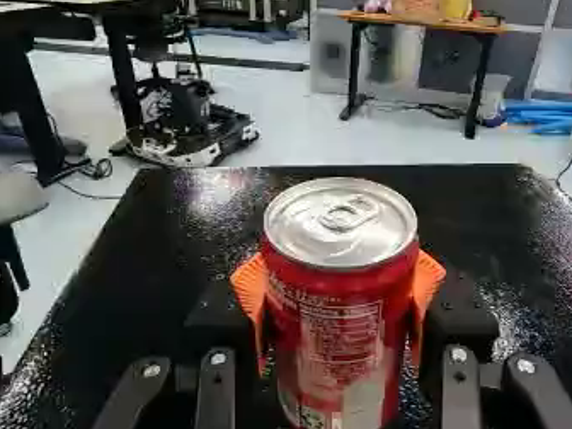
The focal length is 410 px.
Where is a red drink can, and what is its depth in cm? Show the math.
Location: (334, 336)
Edge pixels: (269, 312), (406, 312)
Span in the image = 406 - 269 = 137 px
Physical span: about 5.1 cm
Distance from the camera = focal length * physical span / span in the image = 410 * 5.1 / 137 = 15.3 cm
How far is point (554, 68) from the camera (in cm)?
291.5
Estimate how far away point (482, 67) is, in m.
2.719
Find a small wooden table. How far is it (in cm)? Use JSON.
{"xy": [434, 24], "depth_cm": 229.7}
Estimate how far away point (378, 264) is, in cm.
13.7
